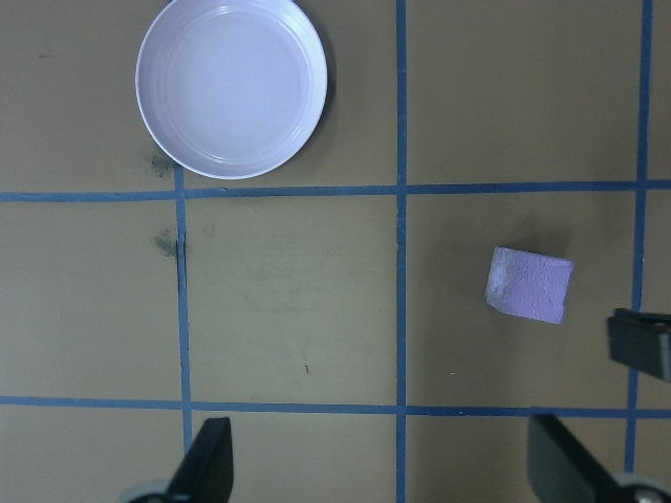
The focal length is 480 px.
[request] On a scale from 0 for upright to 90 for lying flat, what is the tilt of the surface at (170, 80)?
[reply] 71 deg
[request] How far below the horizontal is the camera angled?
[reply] 83 deg
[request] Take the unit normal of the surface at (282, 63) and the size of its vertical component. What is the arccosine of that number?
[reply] 2 deg
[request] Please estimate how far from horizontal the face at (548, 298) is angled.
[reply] 2 deg
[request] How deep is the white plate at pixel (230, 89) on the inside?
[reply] 2.1 cm
